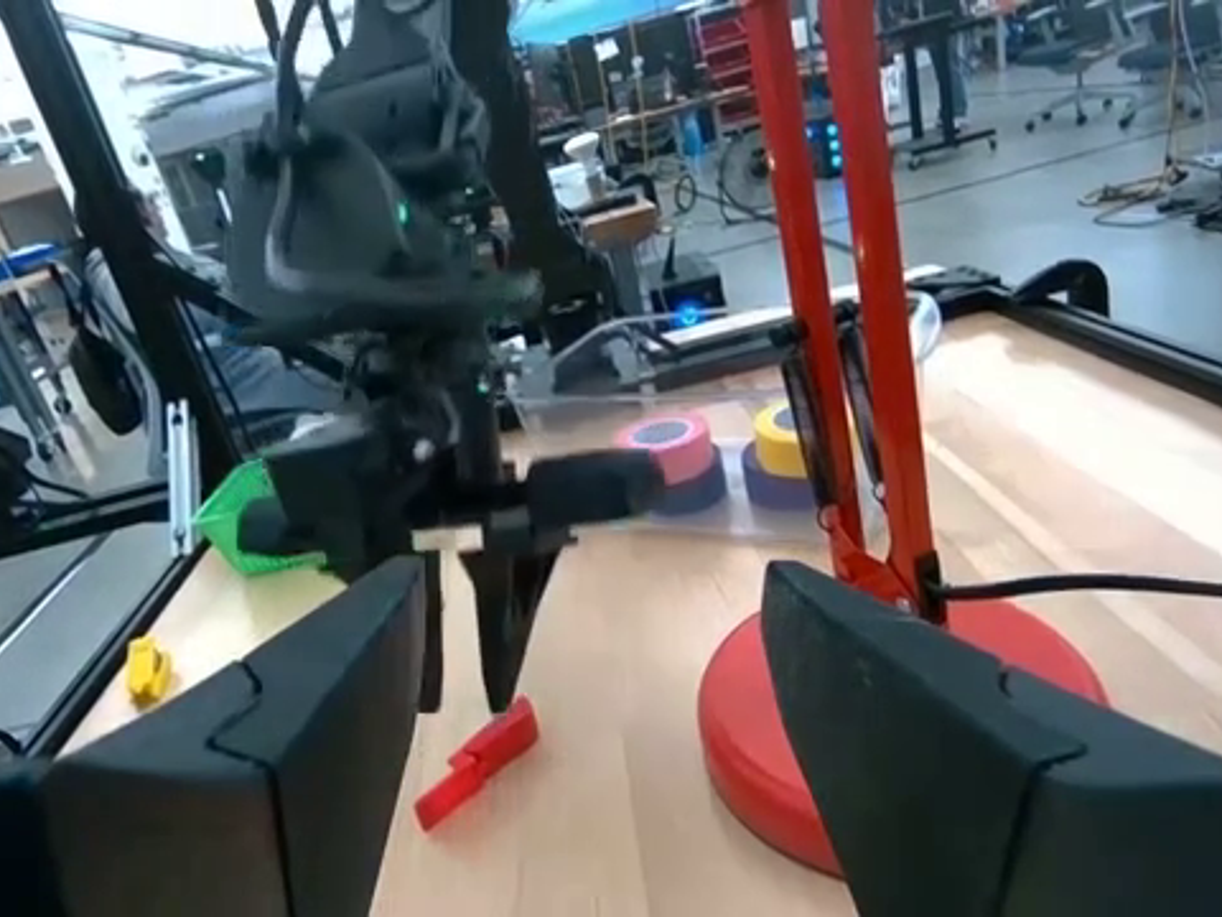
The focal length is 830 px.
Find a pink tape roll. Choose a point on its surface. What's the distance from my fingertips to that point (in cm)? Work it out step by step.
Where the fingertips would meet: at (603, 595), depth ~ 10.9 cm
Pink tape roll: at (670, 434), depth ~ 48.8 cm
Ahead = object depth - fingertip depth = 48.8 - 10.9 = 37.9 cm
Right of the fingertips ~ 7.6 cm
Down from the fingertips ~ -3.1 cm
Total distance = sqrt(ahead**2 + right**2 + down**2) = sqrt(37.9**2 + 7.6**2 + (-3.1)**2) = 38.8 cm
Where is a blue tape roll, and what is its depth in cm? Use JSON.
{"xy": [772, 492], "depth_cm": 47.2}
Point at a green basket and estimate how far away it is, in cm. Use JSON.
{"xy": [217, 526], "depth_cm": 60.9}
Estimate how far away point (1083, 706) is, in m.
0.07
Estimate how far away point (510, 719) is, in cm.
37.3
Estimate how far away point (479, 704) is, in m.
0.41
